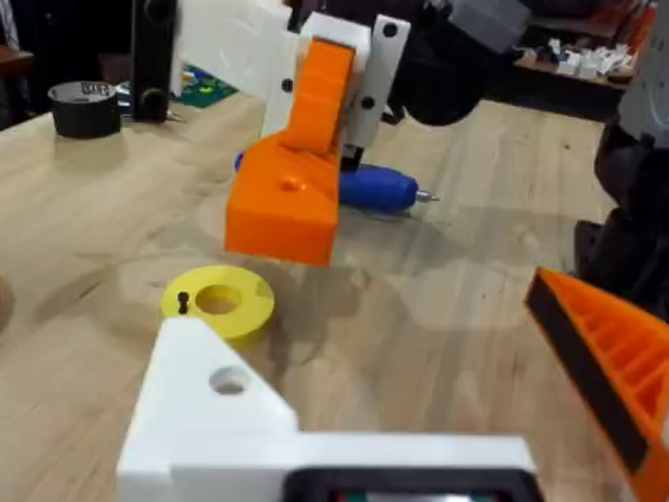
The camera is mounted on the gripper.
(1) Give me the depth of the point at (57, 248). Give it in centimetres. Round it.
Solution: 45 centimetres
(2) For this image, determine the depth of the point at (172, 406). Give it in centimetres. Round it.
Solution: 12 centimetres
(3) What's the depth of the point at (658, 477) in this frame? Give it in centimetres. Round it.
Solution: 14 centimetres
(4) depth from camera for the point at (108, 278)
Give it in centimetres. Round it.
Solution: 43 centimetres
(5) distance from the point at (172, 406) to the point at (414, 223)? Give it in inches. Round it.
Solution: 18 inches
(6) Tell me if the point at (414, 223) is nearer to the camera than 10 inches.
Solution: Nope
